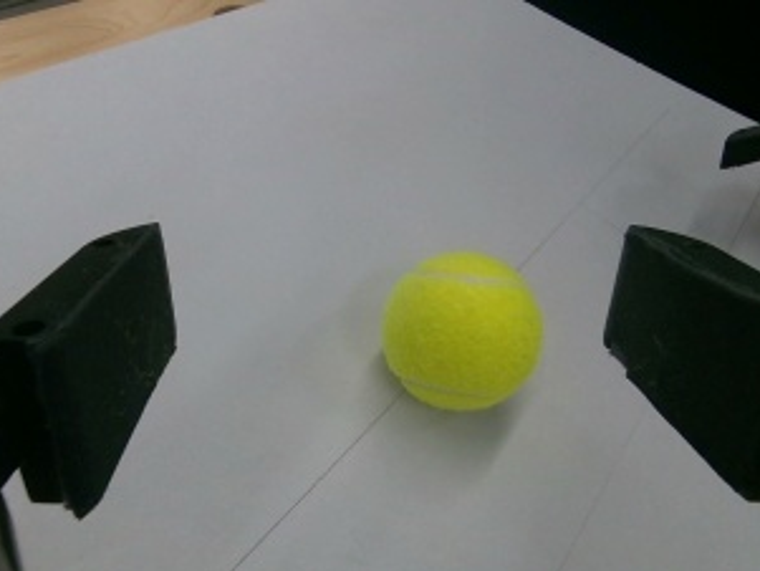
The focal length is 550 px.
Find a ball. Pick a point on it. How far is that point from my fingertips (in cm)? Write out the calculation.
Where the fingertips would meet: pixel (380, 279), depth ≈ 10.8 cm
Ball: pixel (465, 332), depth ≈ 20.4 cm
Ahead = object depth − fingertip depth = 20.4 − 10.8 = 9.6 cm
Right of the fingertips ≈ 3.6 cm
Down from the fingertips ≈ 1.5 cm
Distance = √(ahead² + right² + down²) = √(9.6² + 3.6² + 1.5²) = 10.4 cm
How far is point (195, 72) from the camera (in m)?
0.37
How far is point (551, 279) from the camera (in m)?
0.31
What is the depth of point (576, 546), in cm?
22.0
